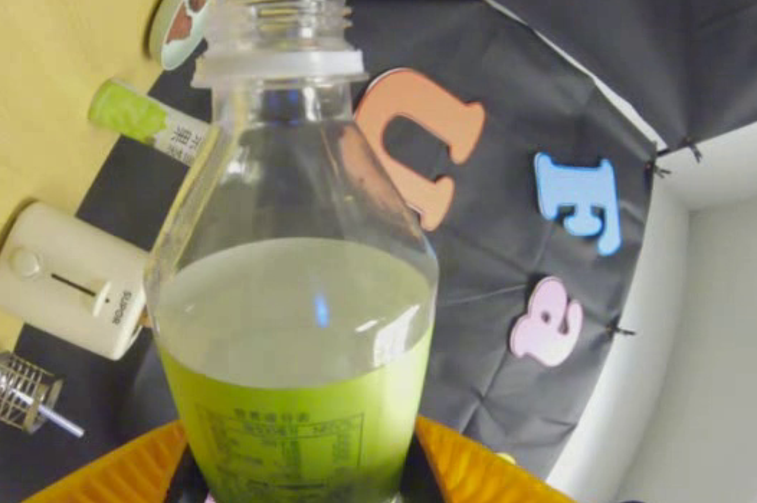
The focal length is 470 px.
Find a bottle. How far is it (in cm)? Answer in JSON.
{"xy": [294, 265], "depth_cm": 7.8}
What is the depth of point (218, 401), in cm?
8.2
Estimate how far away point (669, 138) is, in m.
1.171
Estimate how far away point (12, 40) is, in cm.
29.8
